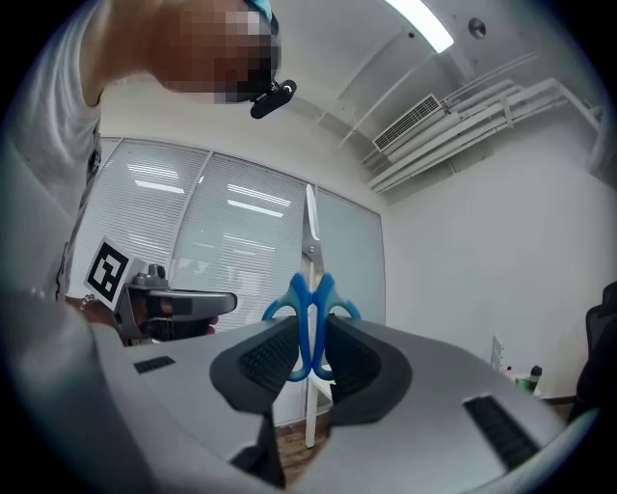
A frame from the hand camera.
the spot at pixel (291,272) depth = 4ft
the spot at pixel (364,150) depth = 7ft
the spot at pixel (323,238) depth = 5ft
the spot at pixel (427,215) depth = 5ft
